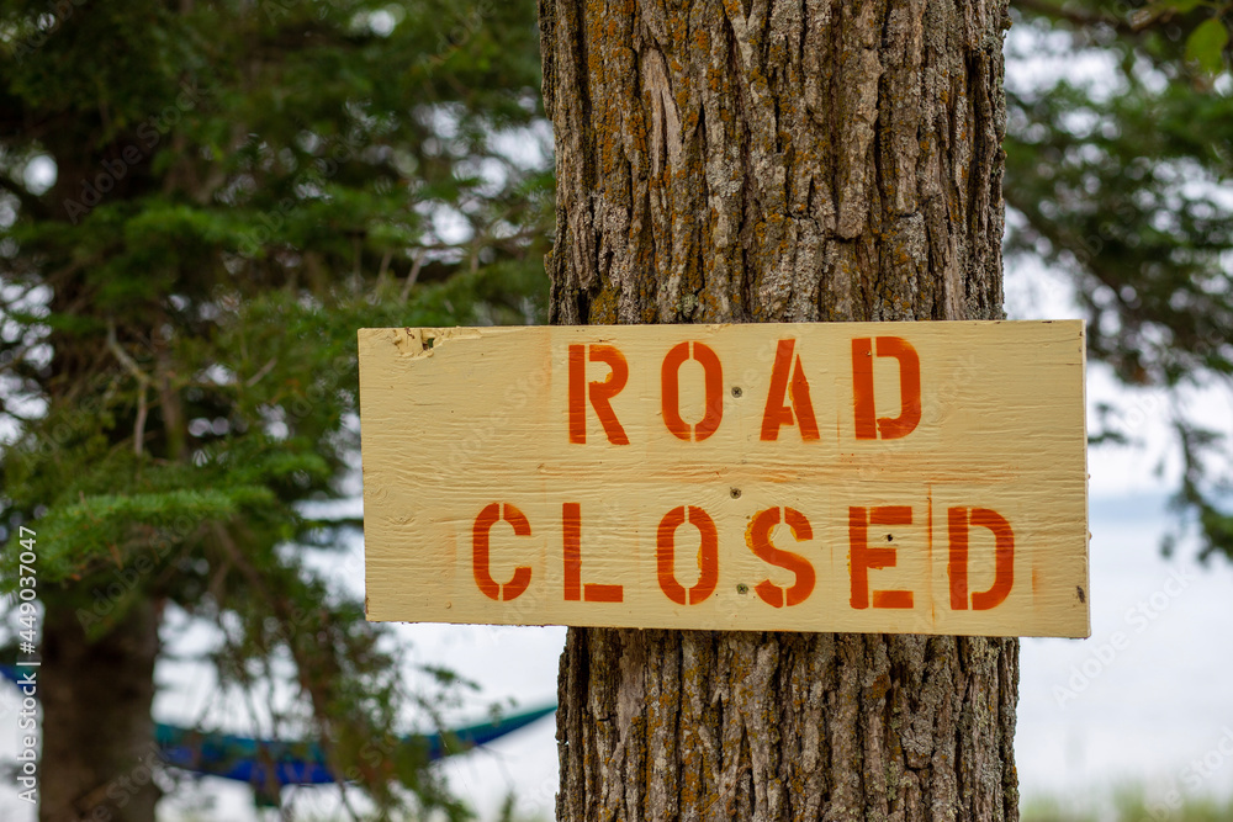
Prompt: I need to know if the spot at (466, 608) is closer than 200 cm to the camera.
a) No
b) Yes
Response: b

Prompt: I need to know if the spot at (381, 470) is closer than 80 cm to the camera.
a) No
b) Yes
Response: a

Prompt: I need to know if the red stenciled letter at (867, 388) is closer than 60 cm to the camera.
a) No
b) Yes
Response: a

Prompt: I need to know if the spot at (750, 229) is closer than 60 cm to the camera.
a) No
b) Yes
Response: a

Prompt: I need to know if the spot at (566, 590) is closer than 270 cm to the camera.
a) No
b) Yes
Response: b

